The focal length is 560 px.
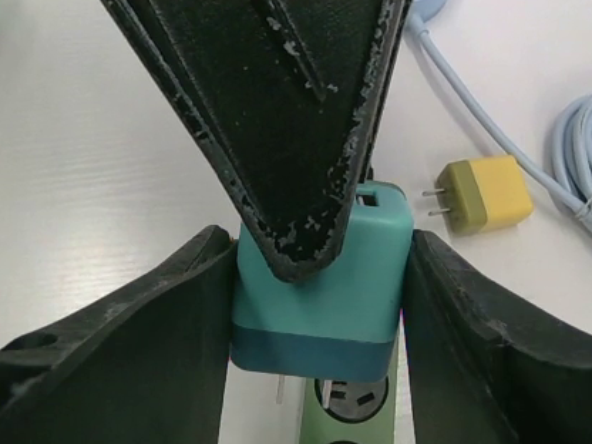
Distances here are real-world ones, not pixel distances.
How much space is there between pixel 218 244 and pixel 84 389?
0.236ft

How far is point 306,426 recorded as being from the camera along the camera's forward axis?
0.902 feet

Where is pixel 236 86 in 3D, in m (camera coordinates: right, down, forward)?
(-0.011, -0.025, 0.101)

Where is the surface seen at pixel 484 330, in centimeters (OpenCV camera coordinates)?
(2.7, 1.6, 8.0)

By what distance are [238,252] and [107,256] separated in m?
0.215

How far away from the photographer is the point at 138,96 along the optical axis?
360 mm

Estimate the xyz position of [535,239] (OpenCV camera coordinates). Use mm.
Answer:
(150, 11, 342)

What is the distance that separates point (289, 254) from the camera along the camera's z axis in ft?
0.353

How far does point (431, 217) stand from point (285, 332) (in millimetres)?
230

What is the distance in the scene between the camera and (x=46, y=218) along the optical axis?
33.1cm

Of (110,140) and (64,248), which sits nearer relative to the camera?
(64,248)

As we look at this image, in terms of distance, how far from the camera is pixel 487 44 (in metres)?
0.389

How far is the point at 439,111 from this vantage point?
36.9cm

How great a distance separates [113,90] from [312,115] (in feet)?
0.964

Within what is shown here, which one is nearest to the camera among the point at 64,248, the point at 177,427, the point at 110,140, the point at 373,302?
the point at 177,427

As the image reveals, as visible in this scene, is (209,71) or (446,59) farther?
(446,59)

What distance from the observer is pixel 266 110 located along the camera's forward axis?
0.333 ft

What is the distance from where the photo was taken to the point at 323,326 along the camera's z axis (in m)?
0.131

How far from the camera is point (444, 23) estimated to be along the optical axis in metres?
0.394

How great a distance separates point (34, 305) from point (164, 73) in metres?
0.257

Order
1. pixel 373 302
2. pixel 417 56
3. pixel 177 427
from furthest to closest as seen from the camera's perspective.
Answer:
pixel 417 56, pixel 373 302, pixel 177 427

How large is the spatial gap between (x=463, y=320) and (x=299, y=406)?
0.771 ft

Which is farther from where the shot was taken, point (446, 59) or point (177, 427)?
point (446, 59)
